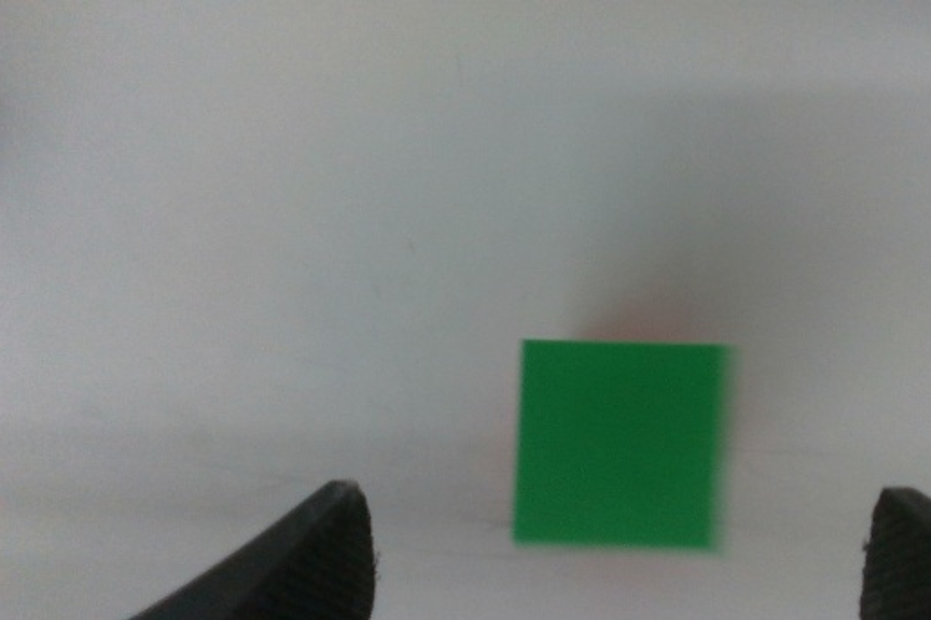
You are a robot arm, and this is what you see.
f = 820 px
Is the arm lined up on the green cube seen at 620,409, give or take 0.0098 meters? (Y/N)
N
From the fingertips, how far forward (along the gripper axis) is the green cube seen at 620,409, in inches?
4 inches
